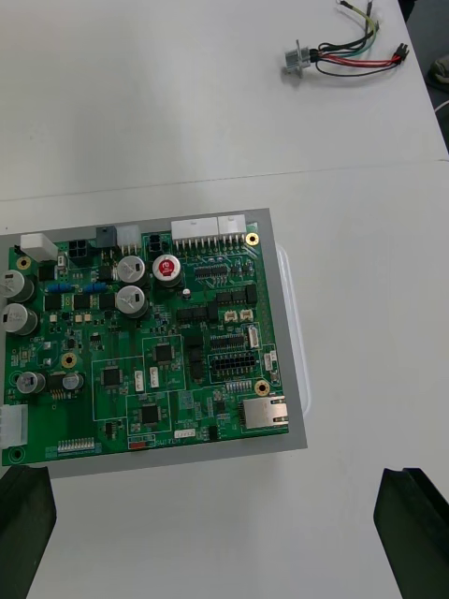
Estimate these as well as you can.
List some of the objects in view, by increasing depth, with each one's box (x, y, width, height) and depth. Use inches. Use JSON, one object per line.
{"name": "gray flat plate", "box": [0, 209, 307, 269], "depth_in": 8.8}
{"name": "green circuit board", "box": [3, 223, 285, 242], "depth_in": 9.2}
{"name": "clear plastic tray", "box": [276, 243, 35, 174], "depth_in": 15.0}
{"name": "connector with colored wires", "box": [286, 0, 123, 78], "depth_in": 19.2}

